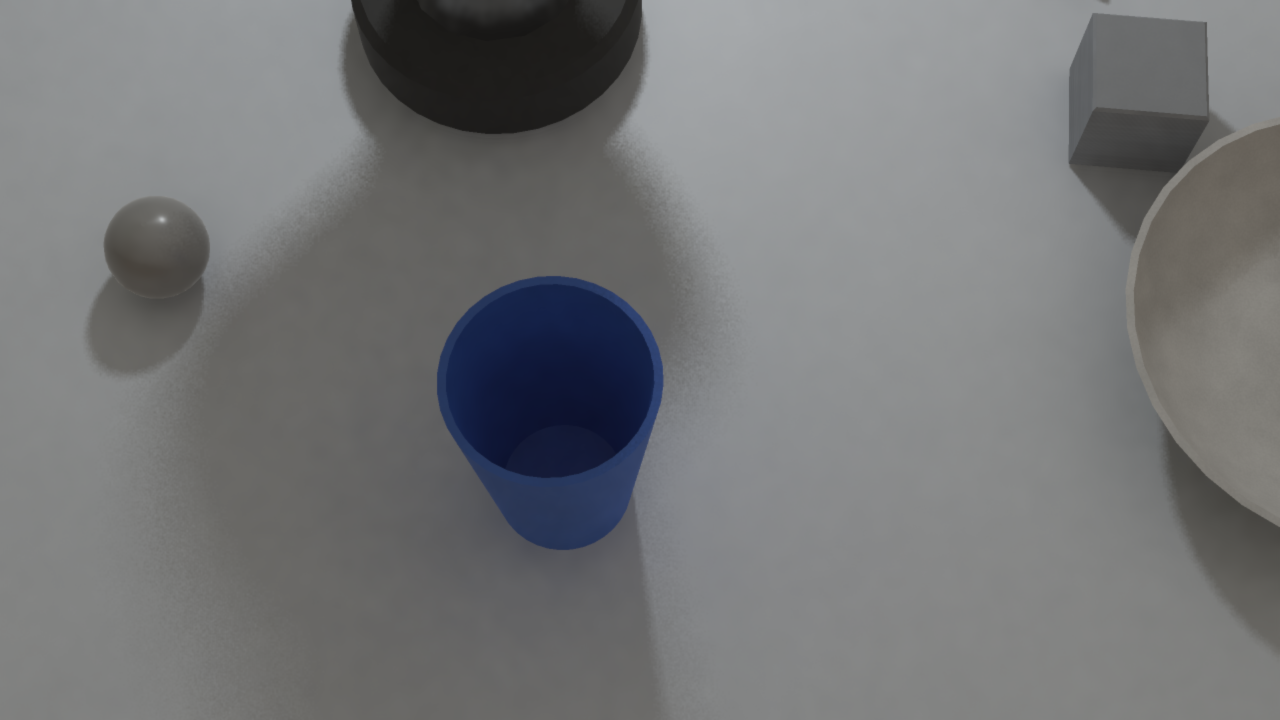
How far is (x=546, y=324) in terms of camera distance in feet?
2.004

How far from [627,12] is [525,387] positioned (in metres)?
0.169

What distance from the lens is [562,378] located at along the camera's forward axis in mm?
646

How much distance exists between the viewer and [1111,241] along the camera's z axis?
71.3cm

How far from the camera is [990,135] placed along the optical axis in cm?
73.2

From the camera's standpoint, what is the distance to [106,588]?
2.167 ft

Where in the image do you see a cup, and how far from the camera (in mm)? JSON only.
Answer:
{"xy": [553, 404], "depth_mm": 664}

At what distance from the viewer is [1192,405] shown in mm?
672

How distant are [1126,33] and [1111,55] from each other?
1.2cm

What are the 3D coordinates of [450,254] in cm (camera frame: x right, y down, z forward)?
(-7.5, -4.2, 71.2)

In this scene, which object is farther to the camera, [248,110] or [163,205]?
[248,110]

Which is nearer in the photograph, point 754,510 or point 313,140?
point 754,510

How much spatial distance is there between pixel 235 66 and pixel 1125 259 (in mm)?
372

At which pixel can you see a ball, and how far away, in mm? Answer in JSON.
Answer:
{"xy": [156, 247], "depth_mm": 672}

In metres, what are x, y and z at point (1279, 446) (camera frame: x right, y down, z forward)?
(0.242, 0.033, 0.676)

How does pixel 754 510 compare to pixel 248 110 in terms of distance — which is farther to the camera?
pixel 248 110

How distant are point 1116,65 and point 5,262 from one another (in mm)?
443

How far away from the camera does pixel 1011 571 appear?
66.2 centimetres

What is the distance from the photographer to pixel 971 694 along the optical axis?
0.645 metres
